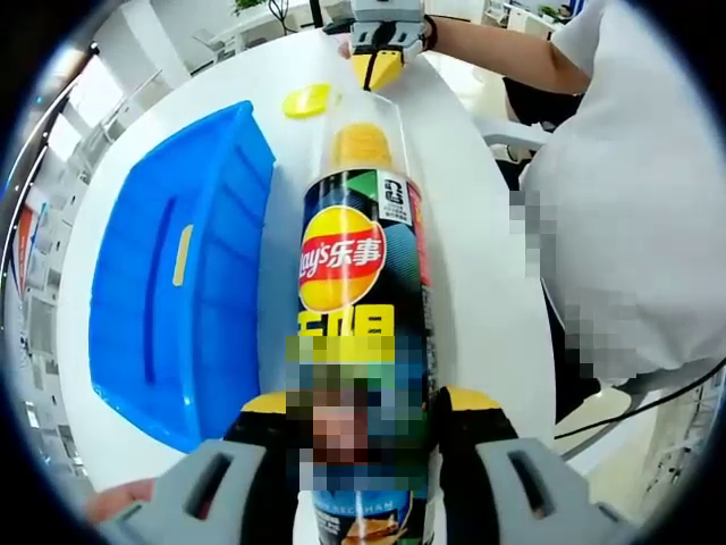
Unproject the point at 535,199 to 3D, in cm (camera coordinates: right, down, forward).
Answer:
(18.1, -8.5, 20.7)

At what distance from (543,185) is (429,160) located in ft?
0.448

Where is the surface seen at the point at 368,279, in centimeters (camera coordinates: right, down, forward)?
(-0.1, 0.1, 8.8)

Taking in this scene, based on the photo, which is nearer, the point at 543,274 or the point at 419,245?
the point at 419,245

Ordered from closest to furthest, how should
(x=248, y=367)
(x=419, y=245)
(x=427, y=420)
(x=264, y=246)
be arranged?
1. (x=427, y=420)
2. (x=419, y=245)
3. (x=248, y=367)
4. (x=264, y=246)

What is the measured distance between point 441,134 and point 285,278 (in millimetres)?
188

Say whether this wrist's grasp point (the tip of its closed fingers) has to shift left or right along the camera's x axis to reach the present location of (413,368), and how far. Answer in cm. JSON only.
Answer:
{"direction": "right", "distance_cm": 1.8}

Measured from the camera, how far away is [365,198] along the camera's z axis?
0.320 feet

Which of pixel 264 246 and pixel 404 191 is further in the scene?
pixel 264 246

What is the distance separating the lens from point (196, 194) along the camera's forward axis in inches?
7.61

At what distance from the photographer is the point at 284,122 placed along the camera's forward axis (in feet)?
0.703

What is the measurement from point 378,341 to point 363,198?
0.058 m

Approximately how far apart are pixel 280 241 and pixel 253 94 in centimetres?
28.0

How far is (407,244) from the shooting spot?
0.096 meters

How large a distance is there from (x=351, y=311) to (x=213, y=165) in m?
0.117

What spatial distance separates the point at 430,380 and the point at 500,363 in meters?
0.079

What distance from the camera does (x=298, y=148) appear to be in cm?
19.8

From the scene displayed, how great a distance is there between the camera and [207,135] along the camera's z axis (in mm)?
138

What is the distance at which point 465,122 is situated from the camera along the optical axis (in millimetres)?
194

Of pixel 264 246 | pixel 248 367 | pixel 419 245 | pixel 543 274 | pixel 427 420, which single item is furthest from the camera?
pixel 543 274

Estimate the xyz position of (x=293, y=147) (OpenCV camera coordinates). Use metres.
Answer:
(-0.076, -0.126, 0.199)

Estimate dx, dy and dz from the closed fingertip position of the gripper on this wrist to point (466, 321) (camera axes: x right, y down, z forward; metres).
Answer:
(0.064, -0.022, 0.020)

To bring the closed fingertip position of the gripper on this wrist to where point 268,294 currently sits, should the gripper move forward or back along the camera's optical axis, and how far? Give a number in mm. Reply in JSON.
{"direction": "forward", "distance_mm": 35}

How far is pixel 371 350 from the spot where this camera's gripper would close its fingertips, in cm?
5.0

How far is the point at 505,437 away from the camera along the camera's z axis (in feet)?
0.188

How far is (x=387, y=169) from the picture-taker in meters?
0.105
